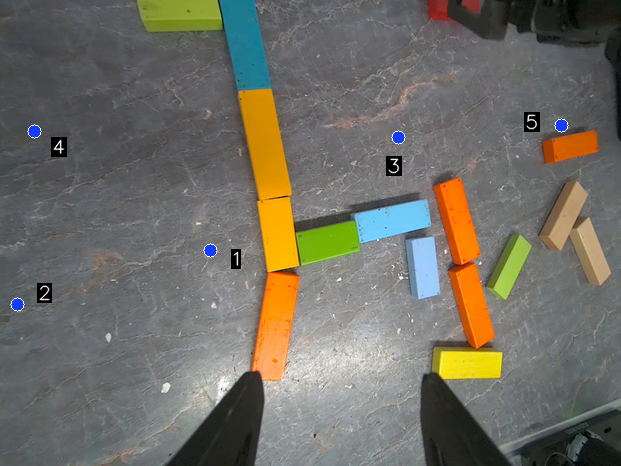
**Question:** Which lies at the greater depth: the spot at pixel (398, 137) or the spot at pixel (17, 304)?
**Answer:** It would be the spot at pixel (398, 137).

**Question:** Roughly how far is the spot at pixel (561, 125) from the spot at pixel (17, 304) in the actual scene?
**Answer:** My estimate is 60.4 cm.

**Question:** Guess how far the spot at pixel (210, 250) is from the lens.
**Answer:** Roughly 25.6 cm from the viewpoint.

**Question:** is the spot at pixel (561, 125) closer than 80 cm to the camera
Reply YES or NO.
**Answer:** YES

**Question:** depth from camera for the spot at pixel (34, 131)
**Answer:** Looks like 23.1 cm.

